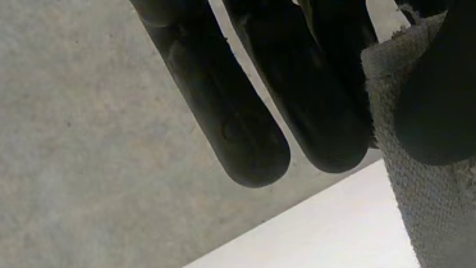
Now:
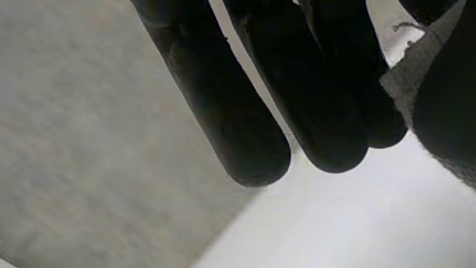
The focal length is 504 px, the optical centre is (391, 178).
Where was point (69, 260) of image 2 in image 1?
out of view
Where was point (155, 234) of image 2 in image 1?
out of view
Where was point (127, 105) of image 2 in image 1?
[89, 177]
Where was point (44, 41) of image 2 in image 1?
[46, 114]
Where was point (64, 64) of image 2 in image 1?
[54, 134]
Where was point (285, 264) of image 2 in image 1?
out of view
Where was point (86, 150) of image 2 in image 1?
[42, 201]
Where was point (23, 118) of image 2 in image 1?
[3, 163]
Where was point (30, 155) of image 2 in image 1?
out of view
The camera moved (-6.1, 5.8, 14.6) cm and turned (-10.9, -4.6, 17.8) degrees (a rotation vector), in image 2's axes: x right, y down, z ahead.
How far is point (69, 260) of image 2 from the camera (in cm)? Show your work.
Same point in image 1: out of view, so can't triangulate
Depth by eye ≈ 50.1 cm
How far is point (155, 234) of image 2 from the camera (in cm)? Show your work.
Same point in image 1: out of view, so can't triangulate
Depth by eye ≈ 52.2 cm
